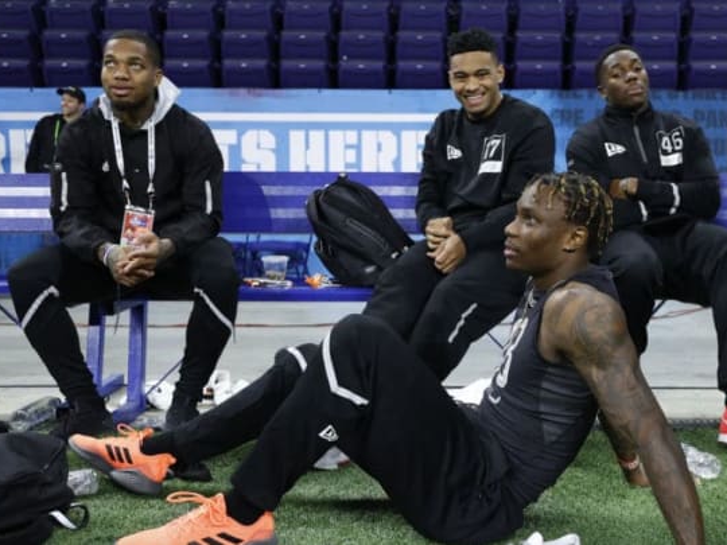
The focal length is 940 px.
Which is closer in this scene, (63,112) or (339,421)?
(339,421)

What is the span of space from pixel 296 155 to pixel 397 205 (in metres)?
4.00

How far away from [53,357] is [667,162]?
2411 mm

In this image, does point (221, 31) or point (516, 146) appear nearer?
point (516, 146)

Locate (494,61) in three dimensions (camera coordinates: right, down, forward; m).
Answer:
(0.49, -0.80, 3.51)

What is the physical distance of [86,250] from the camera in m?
3.29

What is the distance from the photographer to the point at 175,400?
3228mm

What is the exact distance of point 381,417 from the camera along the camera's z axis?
2037mm

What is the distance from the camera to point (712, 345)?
218 inches

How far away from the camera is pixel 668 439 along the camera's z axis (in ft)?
5.75

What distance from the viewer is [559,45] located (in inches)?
376

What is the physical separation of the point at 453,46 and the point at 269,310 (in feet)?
13.3

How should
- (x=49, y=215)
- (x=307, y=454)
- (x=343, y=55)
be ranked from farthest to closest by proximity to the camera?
(x=343, y=55), (x=49, y=215), (x=307, y=454)

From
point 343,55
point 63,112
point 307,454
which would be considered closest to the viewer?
point 307,454

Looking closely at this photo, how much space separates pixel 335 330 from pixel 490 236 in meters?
1.30

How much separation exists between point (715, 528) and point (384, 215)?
5.87ft

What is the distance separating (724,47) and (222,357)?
693 centimetres

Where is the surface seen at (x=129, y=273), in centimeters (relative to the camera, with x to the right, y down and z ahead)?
(-80, 0, 325)

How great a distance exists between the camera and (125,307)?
368 centimetres

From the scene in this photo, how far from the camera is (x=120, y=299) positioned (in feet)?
11.5

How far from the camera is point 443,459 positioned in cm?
206

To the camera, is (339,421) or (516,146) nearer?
(339,421)

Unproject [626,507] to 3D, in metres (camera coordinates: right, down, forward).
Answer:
(0.72, 0.65, 2.55)
